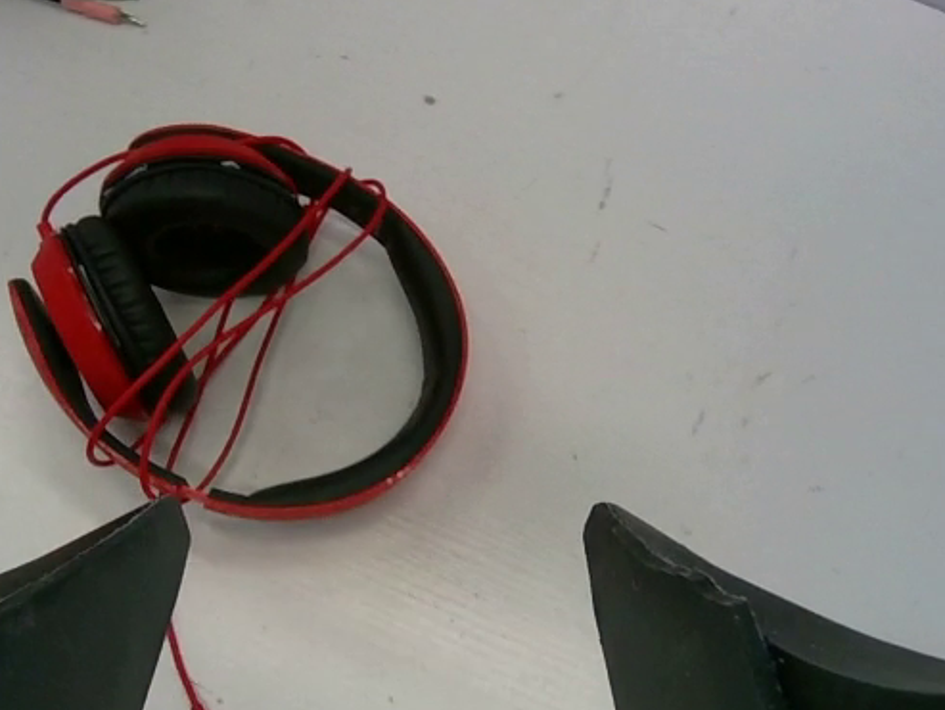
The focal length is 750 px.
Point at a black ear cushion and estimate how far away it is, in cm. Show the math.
Pixel: (196, 221)
Edges: (168, 162), (246, 273)
Size in the image = √((246 - 168)² + (273 - 162)²) = 136 px
Physical size ≈ 6.0 cm
Depth = focal length × physical size / size in the image = 750 × 6.0 / 136 = 33.1 cm
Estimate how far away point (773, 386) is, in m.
0.378
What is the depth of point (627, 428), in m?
0.367
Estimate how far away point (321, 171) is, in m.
0.346
